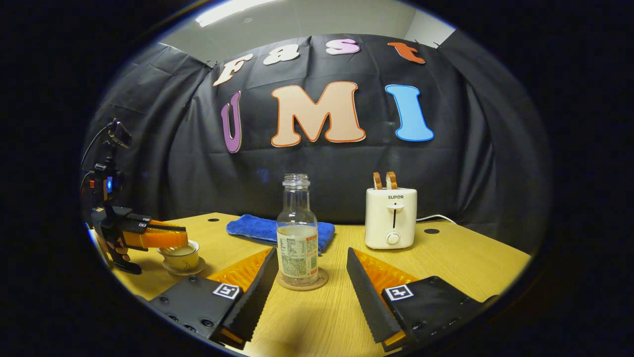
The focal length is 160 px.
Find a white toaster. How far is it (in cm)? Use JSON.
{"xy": [392, 218], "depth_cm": 32.7}
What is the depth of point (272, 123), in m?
0.654
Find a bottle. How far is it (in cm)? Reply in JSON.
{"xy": [297, 238], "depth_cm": 20.4}
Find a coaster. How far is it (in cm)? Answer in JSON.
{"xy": [302, 282], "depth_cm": 21.0}
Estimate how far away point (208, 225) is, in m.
0.531
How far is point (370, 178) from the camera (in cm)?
56.7
